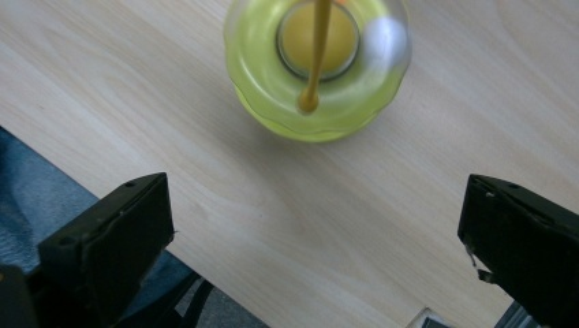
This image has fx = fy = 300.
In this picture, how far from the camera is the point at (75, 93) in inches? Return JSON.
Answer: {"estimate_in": 7.3}
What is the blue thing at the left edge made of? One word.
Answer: Denim
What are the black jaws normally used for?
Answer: Gripping objects
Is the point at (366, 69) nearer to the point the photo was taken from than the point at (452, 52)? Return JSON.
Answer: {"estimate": true}
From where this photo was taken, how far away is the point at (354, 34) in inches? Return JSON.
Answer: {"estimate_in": 5.0}
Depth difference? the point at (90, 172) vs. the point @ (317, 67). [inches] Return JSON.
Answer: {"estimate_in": 2.7}
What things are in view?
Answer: Green bowl-like container, yellow stick, wooden table, denim, black gripper jaws
